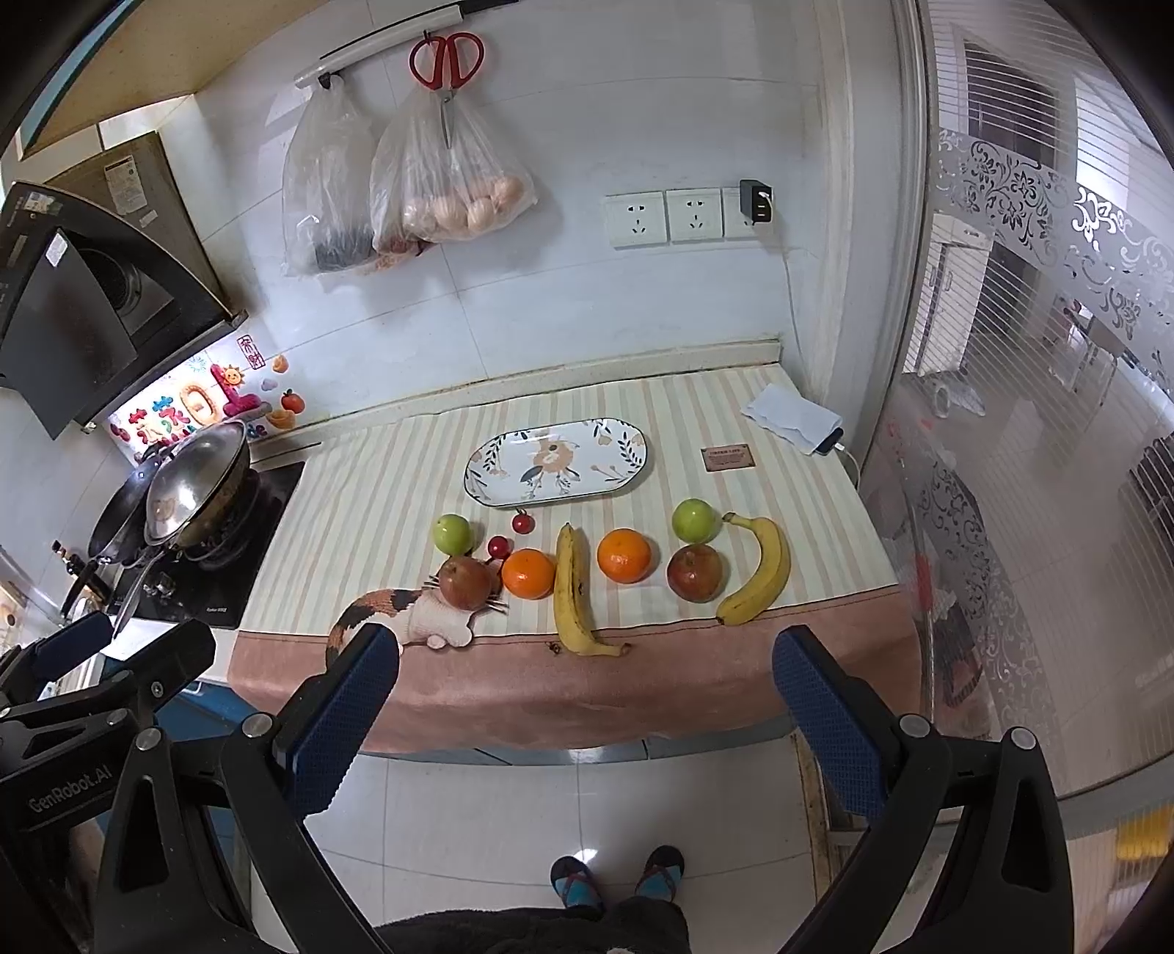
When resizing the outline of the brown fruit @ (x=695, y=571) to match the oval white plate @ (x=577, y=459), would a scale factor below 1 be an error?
Yes

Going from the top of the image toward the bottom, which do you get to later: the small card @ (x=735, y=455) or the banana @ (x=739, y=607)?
The banana

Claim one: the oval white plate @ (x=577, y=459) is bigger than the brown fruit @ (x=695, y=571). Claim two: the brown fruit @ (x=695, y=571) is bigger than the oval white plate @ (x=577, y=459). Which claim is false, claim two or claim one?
Claim two

